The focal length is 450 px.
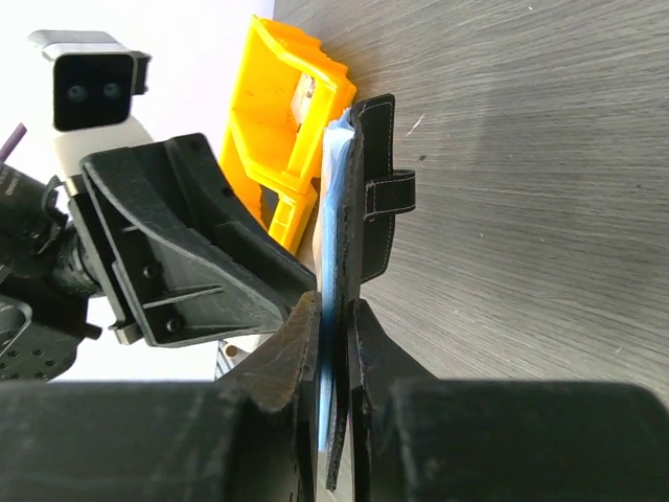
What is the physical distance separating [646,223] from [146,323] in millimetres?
234

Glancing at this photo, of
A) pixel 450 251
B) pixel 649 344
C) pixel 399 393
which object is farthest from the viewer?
pixel 450 251

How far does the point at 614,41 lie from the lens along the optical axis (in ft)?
0.684

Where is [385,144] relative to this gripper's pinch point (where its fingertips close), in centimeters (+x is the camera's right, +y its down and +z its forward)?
(2.6, -7.3, 8.6)

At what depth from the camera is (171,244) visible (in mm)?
205

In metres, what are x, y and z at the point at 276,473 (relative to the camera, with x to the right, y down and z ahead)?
(-0.007, 0.025, 0.051)

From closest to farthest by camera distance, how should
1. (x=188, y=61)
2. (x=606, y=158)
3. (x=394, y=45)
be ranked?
(x=606, y=158) → (x=394, y=45) → (x=188, y=61)

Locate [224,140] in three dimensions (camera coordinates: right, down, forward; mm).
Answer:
(-138, -138, 571)

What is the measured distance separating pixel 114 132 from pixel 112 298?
9.0 cm

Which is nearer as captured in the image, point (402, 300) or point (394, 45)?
point (402, 300)

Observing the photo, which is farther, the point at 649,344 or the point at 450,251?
the point at 450,251

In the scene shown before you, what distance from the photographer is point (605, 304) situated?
0.205 metres

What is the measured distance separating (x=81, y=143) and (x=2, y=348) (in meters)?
0.156

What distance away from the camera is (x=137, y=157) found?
0.234 m

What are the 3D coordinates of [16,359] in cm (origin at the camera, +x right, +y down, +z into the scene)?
(-20.7, 7.0, 29.6)

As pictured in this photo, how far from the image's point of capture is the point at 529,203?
0.811ft

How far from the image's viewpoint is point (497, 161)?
27.0cm

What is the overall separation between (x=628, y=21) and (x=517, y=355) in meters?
0.173

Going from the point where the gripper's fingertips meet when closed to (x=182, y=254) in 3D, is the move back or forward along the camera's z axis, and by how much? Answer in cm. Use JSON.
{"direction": "forward", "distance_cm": 5.7}

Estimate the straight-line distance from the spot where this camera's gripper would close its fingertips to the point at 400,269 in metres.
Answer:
0.208

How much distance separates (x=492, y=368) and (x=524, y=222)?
0.285 ft

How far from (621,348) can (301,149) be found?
0.324 meters

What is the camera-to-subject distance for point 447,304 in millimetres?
301

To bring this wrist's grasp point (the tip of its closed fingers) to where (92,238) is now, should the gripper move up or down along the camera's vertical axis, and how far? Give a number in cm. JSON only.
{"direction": "up", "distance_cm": 2.3}

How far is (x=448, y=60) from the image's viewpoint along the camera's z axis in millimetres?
316

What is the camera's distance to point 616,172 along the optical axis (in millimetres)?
204
